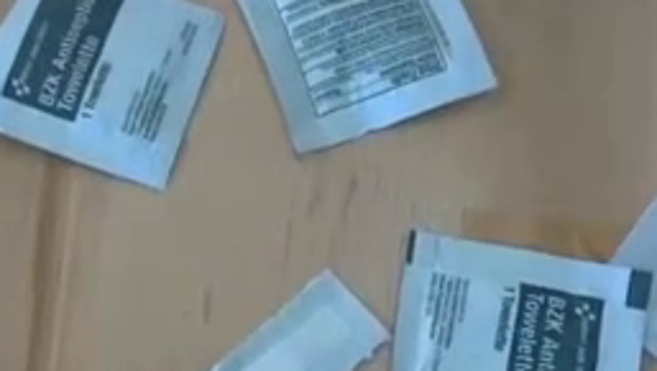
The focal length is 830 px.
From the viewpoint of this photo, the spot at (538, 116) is 22 centimeters away.
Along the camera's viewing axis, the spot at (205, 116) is 21 centimeters out.
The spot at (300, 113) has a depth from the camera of 21 centimeters.
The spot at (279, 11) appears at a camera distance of 22 centimeters.
